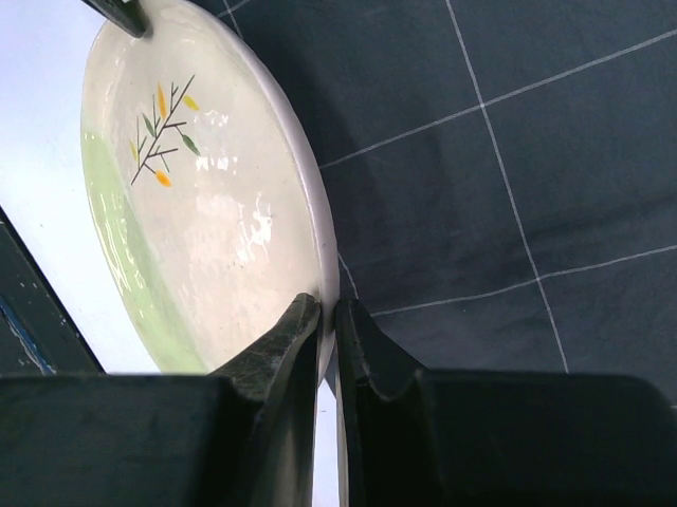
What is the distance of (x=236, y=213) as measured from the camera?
0.182 m

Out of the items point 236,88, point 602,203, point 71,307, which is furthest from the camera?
point 71,307

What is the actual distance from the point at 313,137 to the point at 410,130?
0.163 ft

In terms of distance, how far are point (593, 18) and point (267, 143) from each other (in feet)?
0.445

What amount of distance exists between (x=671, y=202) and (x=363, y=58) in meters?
0.147

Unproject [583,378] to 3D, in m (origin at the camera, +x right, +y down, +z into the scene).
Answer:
(0.020, 0.010, 0.033)

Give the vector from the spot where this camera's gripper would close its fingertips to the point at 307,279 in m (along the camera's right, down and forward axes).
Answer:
(-0.008, -0.008, 0.007)

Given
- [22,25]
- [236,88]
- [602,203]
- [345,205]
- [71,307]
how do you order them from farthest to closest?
[71,307] > [22,25] > [345,205] > [602,203] > [236,88]

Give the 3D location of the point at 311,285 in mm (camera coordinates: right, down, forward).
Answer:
(-9, 13, 147)

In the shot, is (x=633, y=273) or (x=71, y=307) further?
(x=71, y=307)

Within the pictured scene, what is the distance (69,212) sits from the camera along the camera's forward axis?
293 mm

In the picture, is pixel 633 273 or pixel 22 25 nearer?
pixel 633 273

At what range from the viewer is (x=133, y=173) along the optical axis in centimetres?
22.4

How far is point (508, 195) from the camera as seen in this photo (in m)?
0.193

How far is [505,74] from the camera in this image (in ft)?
0.578

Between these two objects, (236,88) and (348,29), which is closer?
(236,88)

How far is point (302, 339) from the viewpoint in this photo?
9.5cm

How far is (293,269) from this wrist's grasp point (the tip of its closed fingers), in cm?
2.5

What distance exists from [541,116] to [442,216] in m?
0.061

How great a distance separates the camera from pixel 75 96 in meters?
0.252

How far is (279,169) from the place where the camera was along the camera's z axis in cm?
15.5

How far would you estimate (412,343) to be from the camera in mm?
240

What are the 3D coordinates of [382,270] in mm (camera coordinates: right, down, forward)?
(26, 11, 229)

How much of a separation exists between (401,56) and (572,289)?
13.7cm

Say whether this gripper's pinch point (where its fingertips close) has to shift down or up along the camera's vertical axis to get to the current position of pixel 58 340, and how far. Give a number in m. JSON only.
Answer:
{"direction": "down", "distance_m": 0.060}

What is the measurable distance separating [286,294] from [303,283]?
0.019 m

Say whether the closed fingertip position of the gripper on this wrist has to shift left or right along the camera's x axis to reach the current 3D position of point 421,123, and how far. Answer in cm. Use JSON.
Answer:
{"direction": "right", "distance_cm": 4.3}
